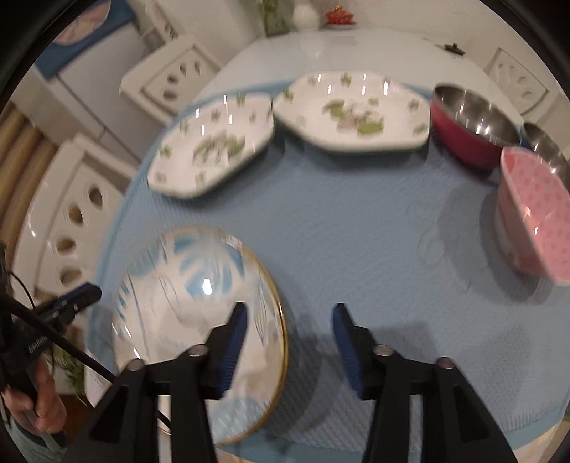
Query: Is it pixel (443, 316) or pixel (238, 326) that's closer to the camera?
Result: pixel (238, 326)
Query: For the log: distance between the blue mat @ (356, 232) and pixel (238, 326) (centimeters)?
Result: 13.1 cm
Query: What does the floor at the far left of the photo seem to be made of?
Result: Wood or wood-look planks
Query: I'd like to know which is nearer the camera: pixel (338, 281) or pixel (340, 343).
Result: pixel (340, 343)
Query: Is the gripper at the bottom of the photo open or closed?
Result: The gripper is open, with a clear gap between its two fingers.
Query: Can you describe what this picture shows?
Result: Black gripper fingers reach over a blue-grey tabletop holding white dishes with marbled patches and some dark red and pink bowls, with white chairs around it.
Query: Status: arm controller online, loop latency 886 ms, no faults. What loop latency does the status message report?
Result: 886 ms
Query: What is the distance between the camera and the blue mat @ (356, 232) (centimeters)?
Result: 18.4 cm
